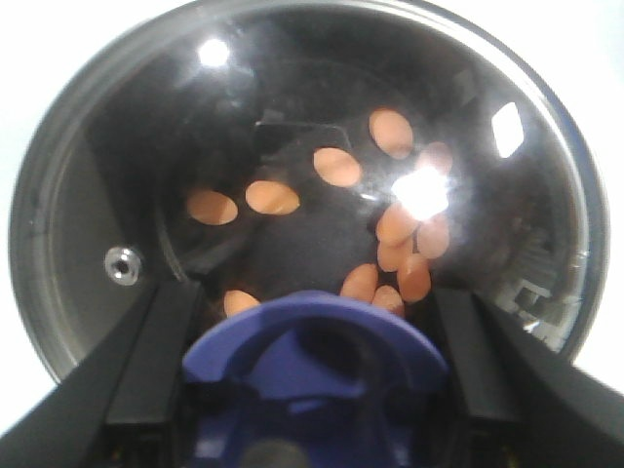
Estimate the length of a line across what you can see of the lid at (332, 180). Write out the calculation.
Real span ≈ 19.4 cm
Endpoints: (15, 195), (593, 168)
Span in pixels = √((593 - 15)² + (195 - 168)²) = 579 px
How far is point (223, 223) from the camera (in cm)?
23.2
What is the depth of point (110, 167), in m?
0.185
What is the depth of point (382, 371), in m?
0.094
